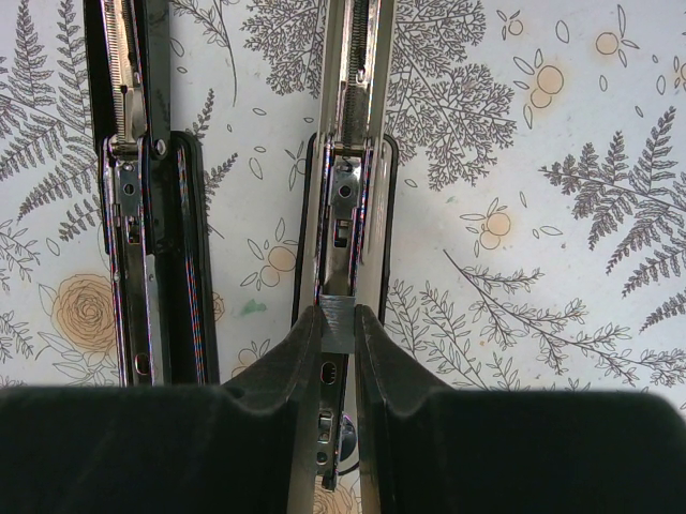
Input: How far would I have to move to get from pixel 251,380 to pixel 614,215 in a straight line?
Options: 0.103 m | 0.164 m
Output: 0.164 m
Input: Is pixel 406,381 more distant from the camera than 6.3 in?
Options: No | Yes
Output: No
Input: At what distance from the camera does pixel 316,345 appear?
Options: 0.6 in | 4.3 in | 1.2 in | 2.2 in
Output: 4.3 in
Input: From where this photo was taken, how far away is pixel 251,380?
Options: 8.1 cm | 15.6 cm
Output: 8.1 cm
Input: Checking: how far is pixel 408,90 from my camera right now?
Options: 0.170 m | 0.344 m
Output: 0.170 m
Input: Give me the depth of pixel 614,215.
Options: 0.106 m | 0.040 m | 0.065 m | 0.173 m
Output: 0.173 m
